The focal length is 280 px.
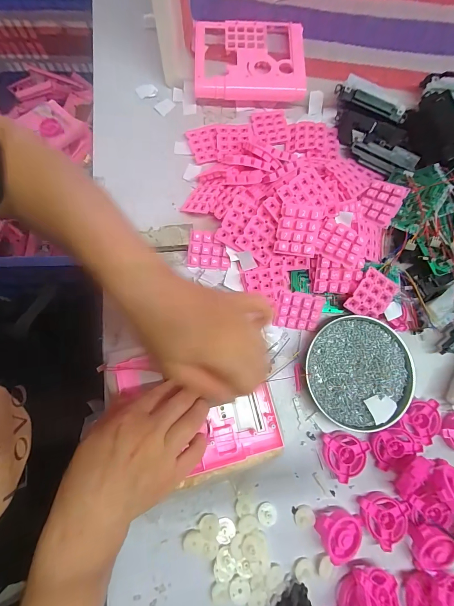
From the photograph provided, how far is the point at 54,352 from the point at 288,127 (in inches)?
18.95

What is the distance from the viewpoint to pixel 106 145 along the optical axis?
1.609 ft

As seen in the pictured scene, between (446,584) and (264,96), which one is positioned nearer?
(446,584)

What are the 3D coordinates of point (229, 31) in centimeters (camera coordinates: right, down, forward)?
(0.4, -41.4, 42.6)

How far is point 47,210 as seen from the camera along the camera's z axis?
245 millimetres

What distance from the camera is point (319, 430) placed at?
13.80 inches

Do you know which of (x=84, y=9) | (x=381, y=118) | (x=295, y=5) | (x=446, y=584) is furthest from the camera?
(x=84, y=9)

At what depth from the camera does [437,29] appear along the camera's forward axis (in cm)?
46.9

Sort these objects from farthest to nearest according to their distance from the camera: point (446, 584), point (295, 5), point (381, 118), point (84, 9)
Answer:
point (84, 9)
point (295, 5)
point (381, 118)
point (446, 584)

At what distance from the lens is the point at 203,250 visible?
0.375 metres

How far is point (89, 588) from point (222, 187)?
0.405 metres

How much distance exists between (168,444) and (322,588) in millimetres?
267

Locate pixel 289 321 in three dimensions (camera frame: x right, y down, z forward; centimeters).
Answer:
(8.2, 2.4, 36.5)

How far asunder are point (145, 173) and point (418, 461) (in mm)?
619

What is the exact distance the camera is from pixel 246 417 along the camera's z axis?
0.320 metres

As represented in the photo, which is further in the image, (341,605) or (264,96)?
(264,96)

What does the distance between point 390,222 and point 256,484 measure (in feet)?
1.245

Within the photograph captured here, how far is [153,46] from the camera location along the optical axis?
1.531ft

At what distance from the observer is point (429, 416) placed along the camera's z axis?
34.6cm

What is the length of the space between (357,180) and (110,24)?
50.9 cm

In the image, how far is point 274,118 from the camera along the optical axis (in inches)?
16.59

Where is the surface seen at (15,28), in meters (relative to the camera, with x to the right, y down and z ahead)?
(-0.655, -0.848, 0.864)

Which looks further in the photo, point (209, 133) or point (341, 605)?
point (209, 133)
